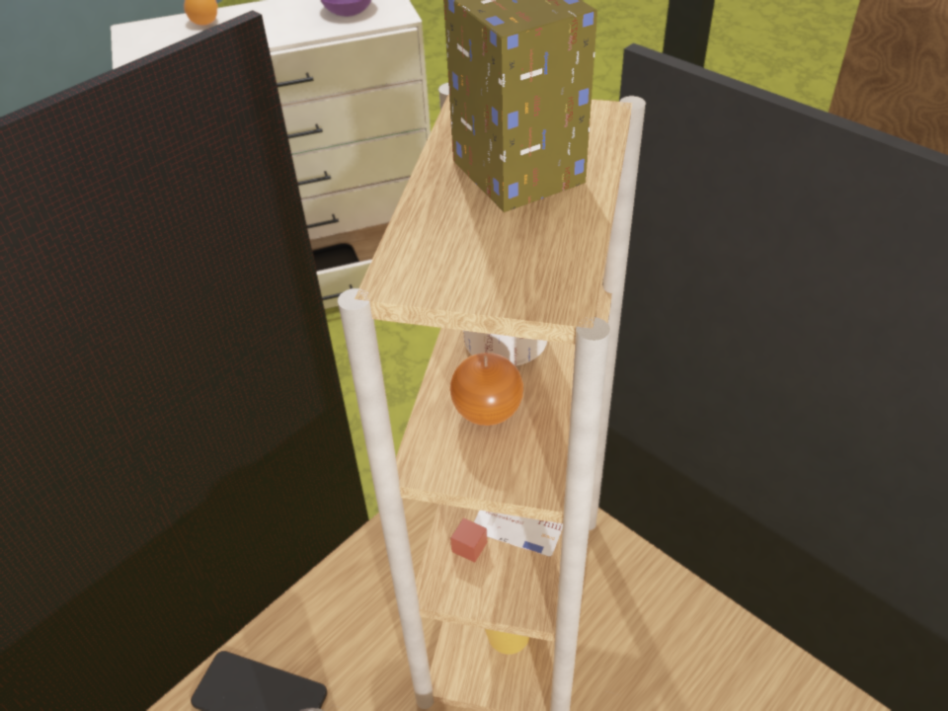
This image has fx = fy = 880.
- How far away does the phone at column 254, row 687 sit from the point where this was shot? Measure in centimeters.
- Around 99.0 cm.
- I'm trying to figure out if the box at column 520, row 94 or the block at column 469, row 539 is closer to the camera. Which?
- The box.
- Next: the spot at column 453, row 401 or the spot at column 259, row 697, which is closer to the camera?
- The spot at column 453, row 401.
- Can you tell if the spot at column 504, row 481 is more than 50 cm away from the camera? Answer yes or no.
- Yes.
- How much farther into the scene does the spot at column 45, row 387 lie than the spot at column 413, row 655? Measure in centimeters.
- Around 22.9 cm.
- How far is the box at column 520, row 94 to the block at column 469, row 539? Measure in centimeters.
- Around 45.6 cm.
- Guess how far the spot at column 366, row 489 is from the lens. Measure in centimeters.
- Around 206.0 cm.
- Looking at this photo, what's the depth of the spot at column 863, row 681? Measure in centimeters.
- Around 145.4 cm.
